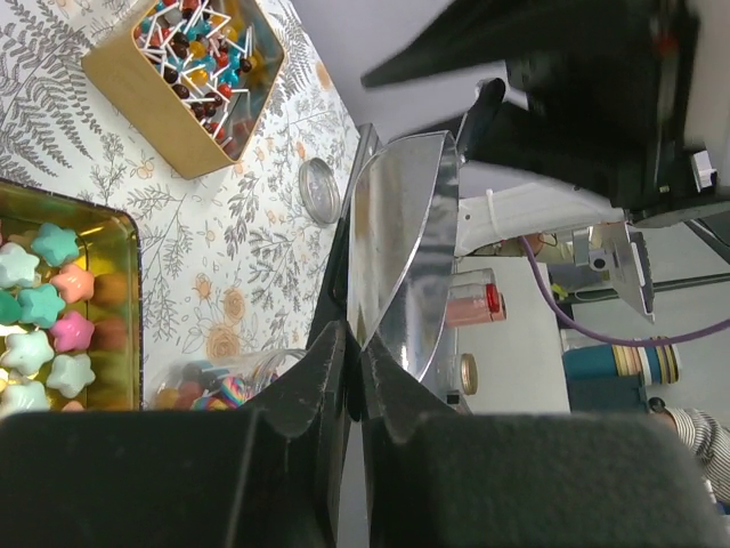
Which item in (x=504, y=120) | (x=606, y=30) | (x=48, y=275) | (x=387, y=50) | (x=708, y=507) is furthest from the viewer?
(x=387, y=50)

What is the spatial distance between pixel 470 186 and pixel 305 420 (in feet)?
2.777

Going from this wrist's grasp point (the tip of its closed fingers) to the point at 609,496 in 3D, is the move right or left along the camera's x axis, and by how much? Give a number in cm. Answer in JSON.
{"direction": "right", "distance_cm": 1.9}

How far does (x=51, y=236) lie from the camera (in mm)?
243

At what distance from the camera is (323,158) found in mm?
615

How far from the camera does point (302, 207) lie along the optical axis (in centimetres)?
54.1

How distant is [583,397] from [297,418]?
8.833 feet

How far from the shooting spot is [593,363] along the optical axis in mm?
2398

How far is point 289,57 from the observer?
58.0cm

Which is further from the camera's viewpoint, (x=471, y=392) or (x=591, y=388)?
(x=591, y=388)

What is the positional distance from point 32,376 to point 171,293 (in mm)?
119

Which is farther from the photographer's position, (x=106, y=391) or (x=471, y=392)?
(x=471, y=392)

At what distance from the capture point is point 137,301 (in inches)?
9.82

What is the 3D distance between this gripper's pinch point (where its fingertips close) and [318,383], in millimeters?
57

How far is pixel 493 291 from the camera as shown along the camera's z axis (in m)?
0.906

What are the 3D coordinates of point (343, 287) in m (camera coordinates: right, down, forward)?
(-0.016, 0.012, 0.593)

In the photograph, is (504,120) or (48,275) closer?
(504,120)

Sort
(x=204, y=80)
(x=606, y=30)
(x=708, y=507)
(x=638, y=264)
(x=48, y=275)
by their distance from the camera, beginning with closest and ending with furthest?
1. (x=708, y=507)
2. (x=606, y=30)
3. (x=48, y=275)
4. (x=204, y=80)
5. (x=638, y=264)

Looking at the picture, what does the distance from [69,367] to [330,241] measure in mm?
381

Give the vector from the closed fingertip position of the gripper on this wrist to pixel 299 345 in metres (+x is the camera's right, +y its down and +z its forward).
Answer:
(-0.060, 0.054, 0.333)

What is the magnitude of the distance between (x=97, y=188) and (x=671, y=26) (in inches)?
12.60

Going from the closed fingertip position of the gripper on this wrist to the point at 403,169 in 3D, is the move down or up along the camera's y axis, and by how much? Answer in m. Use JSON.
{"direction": "up", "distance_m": 0.055}

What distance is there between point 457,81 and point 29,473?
785 millimetres

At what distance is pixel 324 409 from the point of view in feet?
0.287

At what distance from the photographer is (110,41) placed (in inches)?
11.55

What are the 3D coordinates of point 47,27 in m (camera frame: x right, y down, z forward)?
(-0.200, -0.162, 0.287)

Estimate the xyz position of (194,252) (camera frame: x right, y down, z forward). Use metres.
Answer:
(-0.133, -0.021, 0.368)
